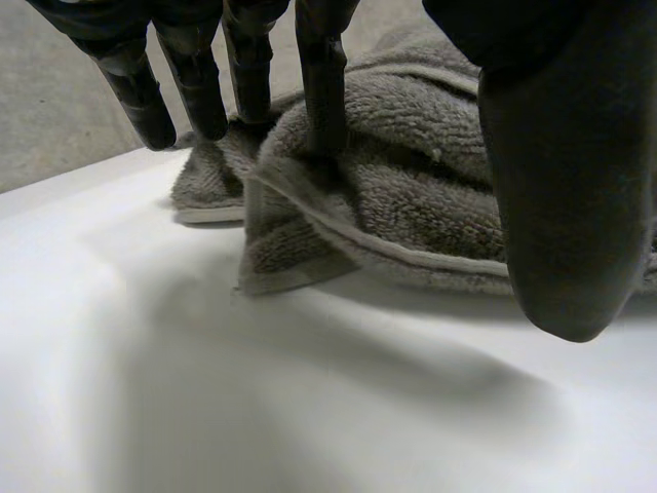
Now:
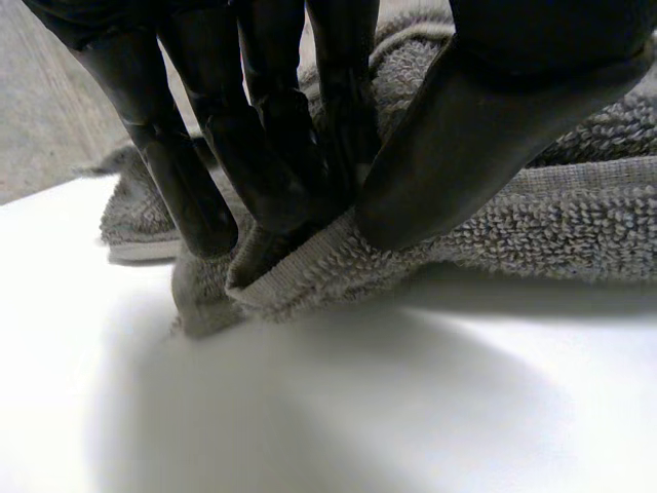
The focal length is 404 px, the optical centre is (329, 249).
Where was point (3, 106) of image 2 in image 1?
[45, 86]
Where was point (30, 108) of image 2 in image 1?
[69, 89]
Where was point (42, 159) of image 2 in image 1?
[79, 139]
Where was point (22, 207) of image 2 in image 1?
[60, 184]
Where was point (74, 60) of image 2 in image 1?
hidden
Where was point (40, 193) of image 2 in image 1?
[76, 171]
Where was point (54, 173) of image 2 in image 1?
[89, 152]
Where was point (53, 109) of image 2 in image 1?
[90, 90]
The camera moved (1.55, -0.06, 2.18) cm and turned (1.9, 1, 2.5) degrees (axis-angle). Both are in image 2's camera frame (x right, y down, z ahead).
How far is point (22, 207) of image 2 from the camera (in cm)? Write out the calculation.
Same point in image 1: (60, 184)
Lens distortion: small
Corrected for the turn = (60, 184) rotated by (-1.9, -1, -2.5) degrees = (49, 209)
Parallax in x = 49 - 22 = 27 px
Pixels from centre = 49 - 329 = -280 px
Depth = (focal length * move right - pixels from centre * move ahead) / parallax = (404 * 1.55 - (-280) * 2.18) / 27 = (626.2 - (-610.4)) / 27 = 1236.6 / 27 = 45.8 cm
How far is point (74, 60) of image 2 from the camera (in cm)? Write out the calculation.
Same point in image 1: hidden, so can't triangulate
Depth by eye ≈ 50.3 cm
